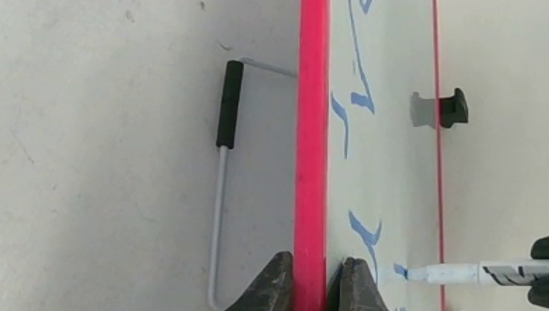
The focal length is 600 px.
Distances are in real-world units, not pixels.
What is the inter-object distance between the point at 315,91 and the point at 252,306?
0.167 ft

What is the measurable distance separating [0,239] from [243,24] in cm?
18.7

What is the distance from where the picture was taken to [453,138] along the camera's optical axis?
43.5 cm

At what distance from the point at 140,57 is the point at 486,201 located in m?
0.261

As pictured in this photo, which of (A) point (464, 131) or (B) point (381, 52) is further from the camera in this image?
(A) point (464, 131)

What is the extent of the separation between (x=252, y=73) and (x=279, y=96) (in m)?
0.022

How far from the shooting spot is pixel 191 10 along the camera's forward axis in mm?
378

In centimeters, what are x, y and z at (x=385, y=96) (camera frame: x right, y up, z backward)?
(4.0, 2.1, -21.4)

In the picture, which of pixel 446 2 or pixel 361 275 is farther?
pixel 446 2

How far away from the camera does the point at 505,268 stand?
21.8 cm

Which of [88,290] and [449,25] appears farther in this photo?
[449,25]

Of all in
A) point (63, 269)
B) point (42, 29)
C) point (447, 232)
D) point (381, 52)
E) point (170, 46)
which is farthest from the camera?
point (447, 232)

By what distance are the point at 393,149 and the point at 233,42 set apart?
0.598 ft

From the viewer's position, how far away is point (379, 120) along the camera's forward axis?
203 mm

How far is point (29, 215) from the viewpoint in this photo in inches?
12.27

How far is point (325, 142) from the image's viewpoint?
0.130m

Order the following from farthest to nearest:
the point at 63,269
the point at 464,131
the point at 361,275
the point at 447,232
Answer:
the point at 464,131 > the point at 447,232 > the point at 63,269 > the point at 361,275

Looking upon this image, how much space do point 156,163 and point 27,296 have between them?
0.094m

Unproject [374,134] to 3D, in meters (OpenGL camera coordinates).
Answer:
(0.032, 0.007, -0.190)

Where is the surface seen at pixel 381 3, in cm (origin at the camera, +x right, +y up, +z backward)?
(3.8, 5.3, -21.4)

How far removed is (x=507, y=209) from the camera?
17.29 inches

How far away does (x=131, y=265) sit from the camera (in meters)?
0.324

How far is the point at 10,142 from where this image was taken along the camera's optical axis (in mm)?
317
